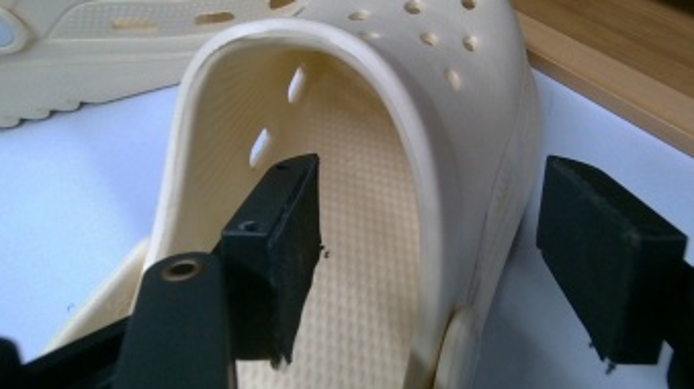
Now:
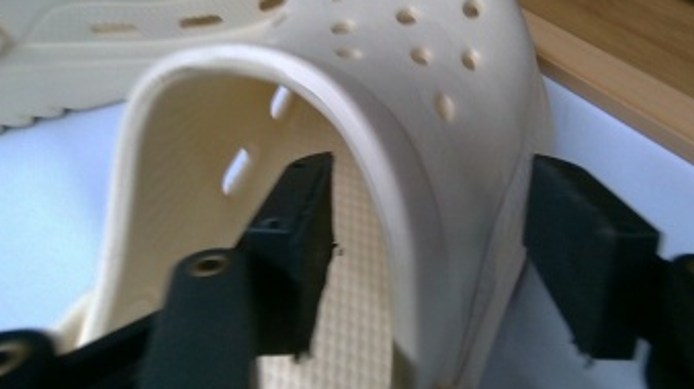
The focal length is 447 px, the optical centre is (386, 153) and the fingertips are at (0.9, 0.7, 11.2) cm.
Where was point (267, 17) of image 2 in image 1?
[276, 14]
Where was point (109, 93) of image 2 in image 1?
[125, 87]
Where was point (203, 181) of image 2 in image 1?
[235, 152]
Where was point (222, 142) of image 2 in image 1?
[250, 118]
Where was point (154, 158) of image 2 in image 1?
[203, 123]
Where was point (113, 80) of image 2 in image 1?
[130, 75]
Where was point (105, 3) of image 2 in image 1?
[127, 0]
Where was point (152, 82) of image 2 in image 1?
[211, 51]
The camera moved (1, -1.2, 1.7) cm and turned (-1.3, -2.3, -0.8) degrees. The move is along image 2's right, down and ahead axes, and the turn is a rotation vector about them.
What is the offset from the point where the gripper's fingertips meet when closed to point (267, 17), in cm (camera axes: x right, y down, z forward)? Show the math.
In image 1: (276, 14)
Lens distortion: small
With the camera's turn undone = (276, 14) rotated by (1.3, 2.3, 0.8) degrees = (296, 3)
Disparity in x = 296 - 267 = 29 px
Pixels from centre = 296 - 386 = -90 px
Depth = (focal length * move right - pixels from centre * move ahead) / disparity = (447 * 1 - (-90) * 1.7) / 29 = (447 - (-153)) / 29 = 600 / 29 = 20.7 cm
Right of the camera = (x - centre x) * depth / focal length = (267 - 386) * 20.7 / 447 = -5.5 cm
Down from the camera = (y - centre y) * depth / focal length = (17 - 153) * 20.7 / 447 = -6.3 cm
From the fingertips = (right, down, depth) - fingertips = (-5.5, -6.3, 20.7) - (0.9, 0.7, 11.2) = (-6.4, -7.0, 9.5) cm
Between the fingers? no
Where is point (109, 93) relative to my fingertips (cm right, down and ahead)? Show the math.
In image 1: (125, 87)
Lens distortion: small
With the camera's turn undone = (125, 87) rotated by (1.3, 2.3, 0.8) degrees = (149, 75)
Disparity in x = 149 - 109 = 40 px
Pixels from centre = 149 - 386 = -237 px
Depth = (focal length * move right - pixels from centre * move ahead) / disparity = (447 * 1 - (-237) * 1.7) / 40 = (447 - (-402.9)) / 40 = 849.9 / 40 = 21.2 cm
Right of the camera ~ -13.3 cm
Down from the camera ~ -2.9 cm
From the fingertips = (right, down, depth) - fingertips = (-13.3, -2.9, 21.2) - (0.9, 0.7, 11.2) = (-14.2, -3.6, 10.0) cm
Between the fingers? no
